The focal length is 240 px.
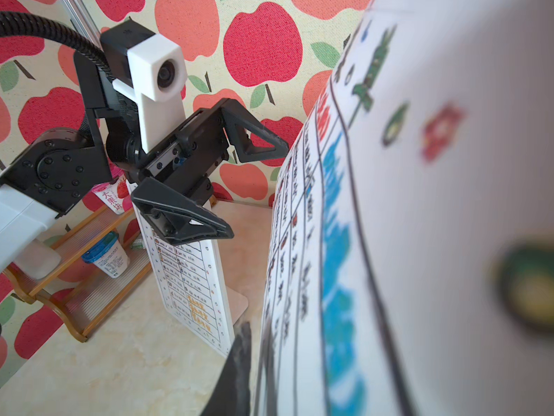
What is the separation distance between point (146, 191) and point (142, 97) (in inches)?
2.65

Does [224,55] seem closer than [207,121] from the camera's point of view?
No

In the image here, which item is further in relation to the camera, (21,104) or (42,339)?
(42,339)

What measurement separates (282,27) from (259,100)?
0.146 meters

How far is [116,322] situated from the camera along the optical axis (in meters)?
0.563

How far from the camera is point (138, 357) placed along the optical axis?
1.590 ft

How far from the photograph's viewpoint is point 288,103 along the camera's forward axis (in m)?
0.524

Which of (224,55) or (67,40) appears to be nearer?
(67,40)

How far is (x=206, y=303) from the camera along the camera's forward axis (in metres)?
0.409

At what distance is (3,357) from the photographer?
55.0cm

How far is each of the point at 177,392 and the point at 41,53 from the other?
0.796 meters

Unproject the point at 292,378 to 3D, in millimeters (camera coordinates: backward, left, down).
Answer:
(-68, -4, 45)

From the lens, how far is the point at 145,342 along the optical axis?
0.505 m

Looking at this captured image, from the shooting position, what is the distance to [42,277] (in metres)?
0.496

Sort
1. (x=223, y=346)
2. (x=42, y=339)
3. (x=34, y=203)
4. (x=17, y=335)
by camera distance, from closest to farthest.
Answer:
1. (x=34, y=203)
2. (x=223, y=346)
3. (x=17, y=335)
4. (x=42, y=339)

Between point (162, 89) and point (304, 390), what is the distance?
0.600 ft

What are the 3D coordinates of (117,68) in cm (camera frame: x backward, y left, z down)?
(-15.8, 11.6, -9.4)

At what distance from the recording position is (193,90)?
61.1 centimetres

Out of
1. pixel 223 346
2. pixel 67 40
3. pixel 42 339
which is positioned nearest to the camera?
pixel 67 40

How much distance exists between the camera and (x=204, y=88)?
59.2 centimetres

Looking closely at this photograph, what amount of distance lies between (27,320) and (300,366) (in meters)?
0.869

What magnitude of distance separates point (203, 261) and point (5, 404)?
583mm

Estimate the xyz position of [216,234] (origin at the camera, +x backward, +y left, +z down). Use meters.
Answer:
(-0.201, 0.053, 0.021)
